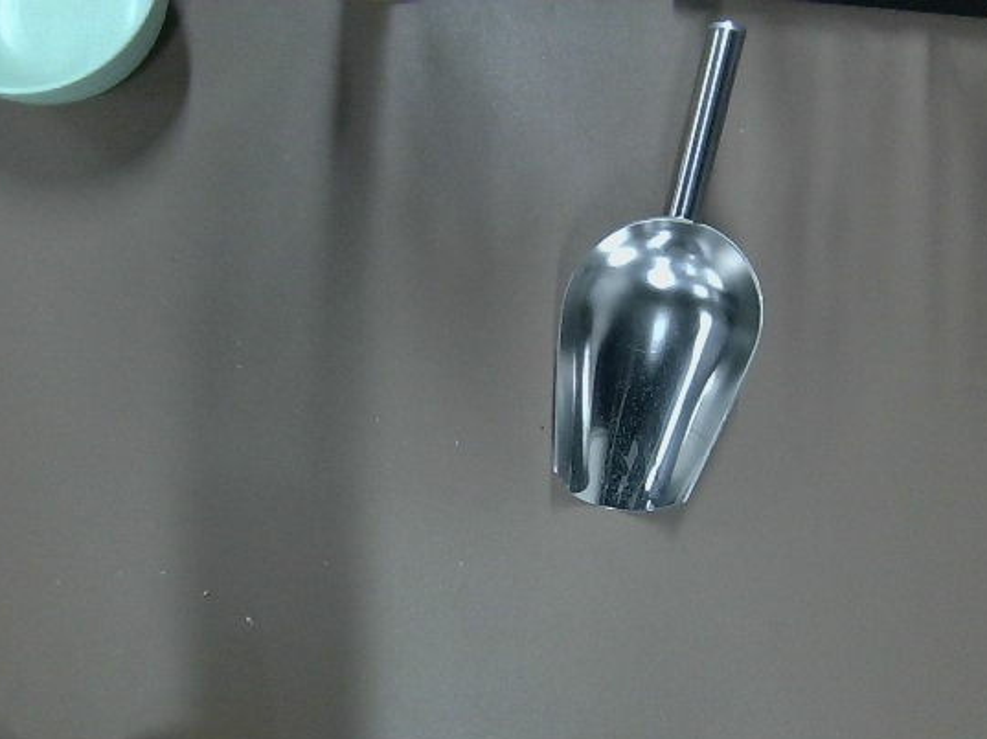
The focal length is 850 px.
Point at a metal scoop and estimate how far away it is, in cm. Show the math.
Location: (660, 311)
Edges: (604, 240), (759, 302)
Size in the image = sqrt((759 - 604)**2 + (302 - 240)**2) = 167 px
Actual size ~ 8.2 cm
Distance = focal length * actual size / size in the image = 850 * 8.2 / 167 = 41.7 cm
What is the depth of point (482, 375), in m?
0.452
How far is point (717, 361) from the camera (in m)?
0.428
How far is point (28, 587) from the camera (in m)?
0.444
